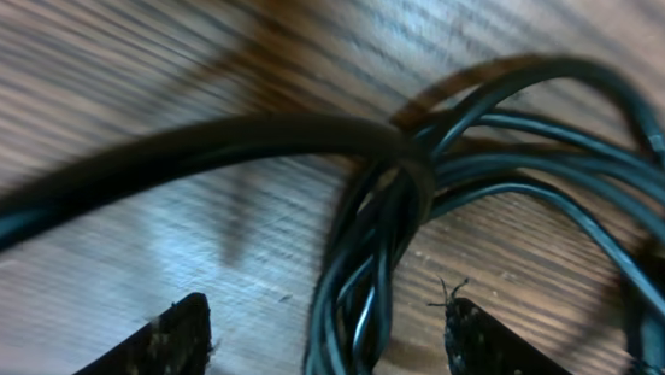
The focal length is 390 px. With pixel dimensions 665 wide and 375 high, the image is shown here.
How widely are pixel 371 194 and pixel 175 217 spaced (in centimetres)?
5.1

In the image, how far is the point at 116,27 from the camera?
82mm

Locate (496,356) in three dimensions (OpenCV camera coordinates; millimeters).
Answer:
(29, 29, 69)

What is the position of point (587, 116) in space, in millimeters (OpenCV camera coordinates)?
(64, -18, 97)

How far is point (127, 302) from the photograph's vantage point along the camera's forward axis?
0.112m

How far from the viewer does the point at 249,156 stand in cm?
9.5

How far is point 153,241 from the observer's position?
104mm

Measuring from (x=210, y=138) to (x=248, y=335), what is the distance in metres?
0.063

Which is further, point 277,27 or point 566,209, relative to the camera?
point 566,209

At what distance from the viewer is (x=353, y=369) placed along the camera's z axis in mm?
115

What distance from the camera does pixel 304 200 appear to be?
0.102 meters

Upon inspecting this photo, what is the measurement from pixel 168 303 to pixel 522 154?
0.104 m

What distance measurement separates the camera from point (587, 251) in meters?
0.114

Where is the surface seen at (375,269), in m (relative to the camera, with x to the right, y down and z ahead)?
(0.011, 0.021, 0.100)

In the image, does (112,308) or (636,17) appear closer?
(636,17)

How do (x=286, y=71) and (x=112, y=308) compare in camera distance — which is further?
(x=112, y=308)

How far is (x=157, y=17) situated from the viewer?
8.2cm

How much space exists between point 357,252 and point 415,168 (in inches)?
1.06

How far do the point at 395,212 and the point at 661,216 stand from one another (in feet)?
0.252

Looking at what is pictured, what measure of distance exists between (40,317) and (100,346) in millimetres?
18

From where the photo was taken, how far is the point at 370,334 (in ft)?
0.364
